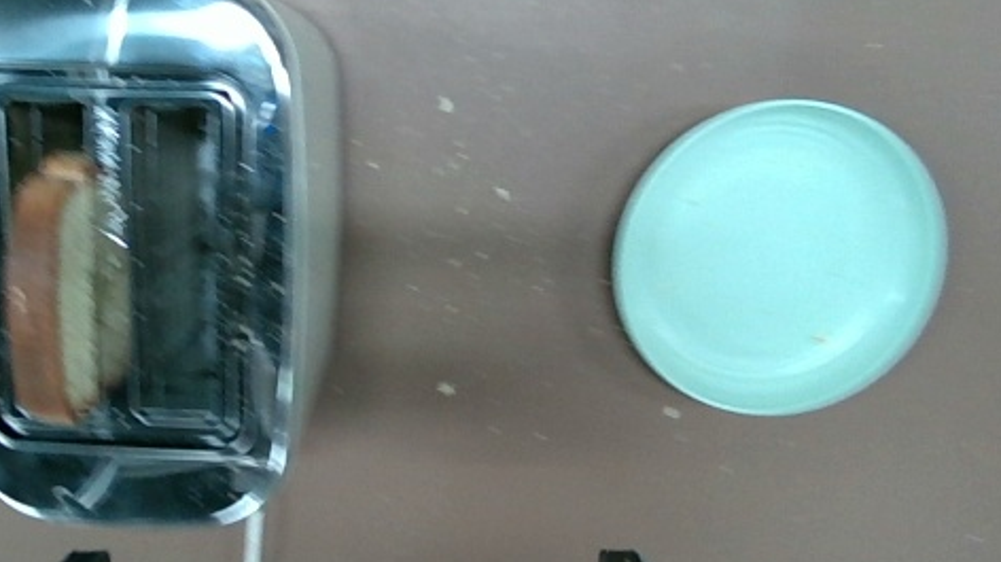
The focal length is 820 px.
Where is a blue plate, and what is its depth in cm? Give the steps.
Location: (777, 268)
Edges: (613, 257), (944, 257)
Size in pixels = 944 - 613 = 331 px
Physical size ≈ 20.3 cm
Distance from the camera = focal length · physical size / size in pixels = 820 · 20.3 / 331 = 50.3 cm
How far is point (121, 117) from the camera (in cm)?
33.6
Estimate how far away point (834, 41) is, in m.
0.50
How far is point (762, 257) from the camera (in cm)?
52.1
